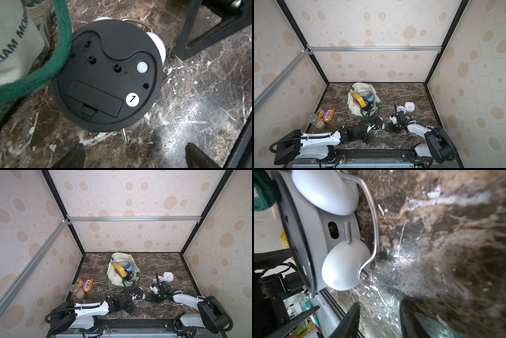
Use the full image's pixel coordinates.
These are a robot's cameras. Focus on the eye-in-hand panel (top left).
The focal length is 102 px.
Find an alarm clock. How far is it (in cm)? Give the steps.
Position in the image: (107, 76)
Edge pixels: (69, 56), (157, 95)
Apparent span = sqrt((157 - 69)^2 + (95 - 56)^2) = 96 px
Actual span ≈ 10.2 cm
Depth = focal length * actual span / apparent span = 102 * 10.2 / 96 = 10.8 cm
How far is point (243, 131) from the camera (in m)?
0.146
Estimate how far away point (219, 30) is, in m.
0.101
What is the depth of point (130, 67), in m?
0.110
